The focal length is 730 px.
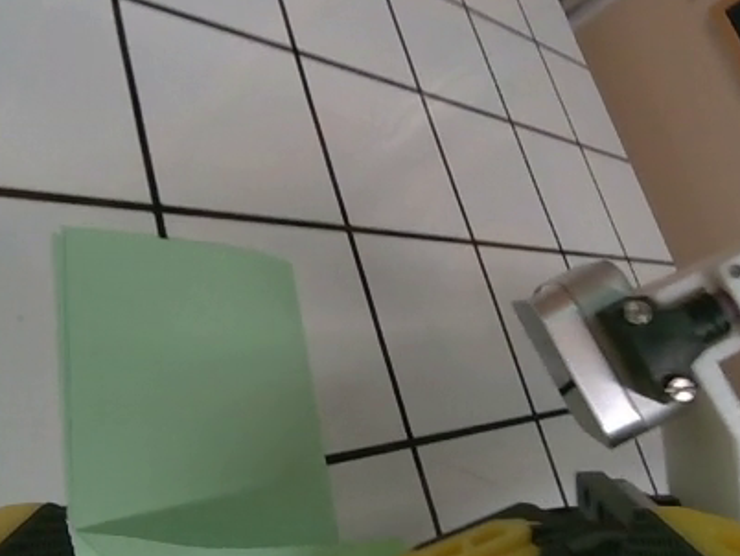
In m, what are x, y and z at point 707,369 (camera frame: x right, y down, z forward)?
(0.075, 0.020, 0.165)

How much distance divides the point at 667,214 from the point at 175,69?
528 millimetres

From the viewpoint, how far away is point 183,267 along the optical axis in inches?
10.23

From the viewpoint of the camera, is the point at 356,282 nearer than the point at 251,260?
No

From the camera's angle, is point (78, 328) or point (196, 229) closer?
point (78, 328)

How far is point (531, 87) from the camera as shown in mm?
567

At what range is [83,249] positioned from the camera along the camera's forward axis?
0.23m

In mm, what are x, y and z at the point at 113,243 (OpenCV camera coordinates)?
(-87, -12, 244)

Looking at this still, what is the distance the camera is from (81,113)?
25.6 cm

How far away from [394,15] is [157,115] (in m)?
0.23

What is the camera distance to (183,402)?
23.7 cm

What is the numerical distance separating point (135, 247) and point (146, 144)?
0.05 meters

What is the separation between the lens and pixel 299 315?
0.955 ft

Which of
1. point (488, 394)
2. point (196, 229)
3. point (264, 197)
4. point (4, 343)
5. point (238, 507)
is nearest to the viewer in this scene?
point (4, 343)

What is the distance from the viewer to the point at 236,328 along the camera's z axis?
0.27 metres

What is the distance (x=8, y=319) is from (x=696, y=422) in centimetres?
18.7

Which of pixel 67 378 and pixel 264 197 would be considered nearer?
pixel 67 378

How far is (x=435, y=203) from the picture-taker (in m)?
0.40

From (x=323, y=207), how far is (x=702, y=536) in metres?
0.26

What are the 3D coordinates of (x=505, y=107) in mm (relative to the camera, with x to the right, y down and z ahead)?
(95, -120, 516)

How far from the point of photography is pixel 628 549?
94 millimetres

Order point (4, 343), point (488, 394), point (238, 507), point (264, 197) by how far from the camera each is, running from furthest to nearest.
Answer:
point (488, 394) > point (264, 197) > point (238, 507) > point (4, 343)

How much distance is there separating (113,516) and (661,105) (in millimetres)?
652
